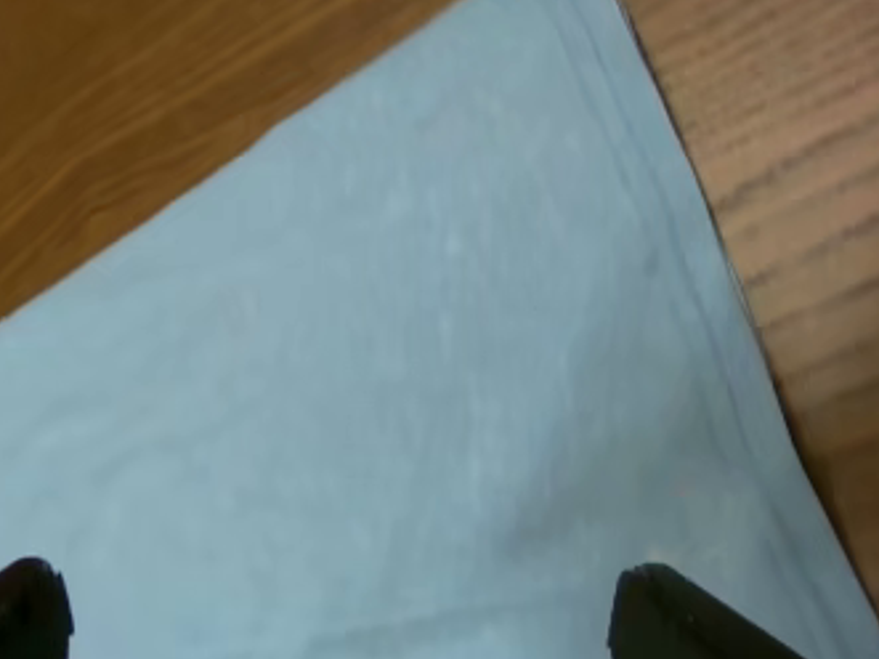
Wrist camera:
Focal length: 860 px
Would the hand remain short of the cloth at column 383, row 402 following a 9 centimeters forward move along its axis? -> Yes
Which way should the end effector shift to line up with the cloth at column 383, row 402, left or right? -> Right
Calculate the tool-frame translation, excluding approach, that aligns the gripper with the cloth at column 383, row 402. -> 1.2 centimeters to the right / 6.0 centimeters down
